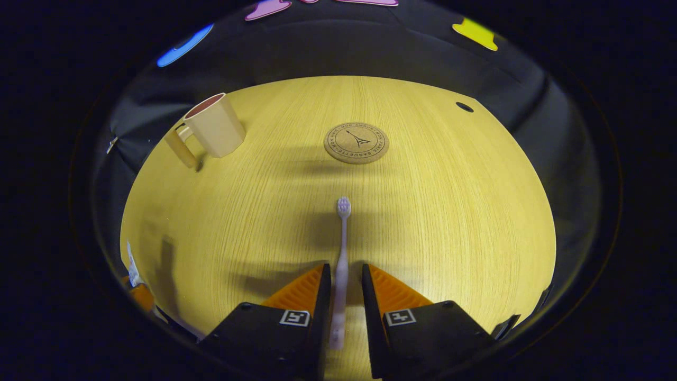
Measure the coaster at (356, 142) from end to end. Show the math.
True span: about 8.9 cm
Edges: (324, 143), (389, 143)
Span in pixels = 389 - 324 = 65 px
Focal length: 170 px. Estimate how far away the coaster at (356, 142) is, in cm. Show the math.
Depth = focal length * true span / span in pixels = 170 * 8.9 / 65 = 23.3 cm
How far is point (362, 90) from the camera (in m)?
0.318
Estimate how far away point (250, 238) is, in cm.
15.7
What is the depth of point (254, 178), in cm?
19.5
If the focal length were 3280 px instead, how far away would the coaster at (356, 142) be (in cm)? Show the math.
Depth = focal length * true span / span in pixels = 3280 * 8.9 / 65 = 449.1 cm
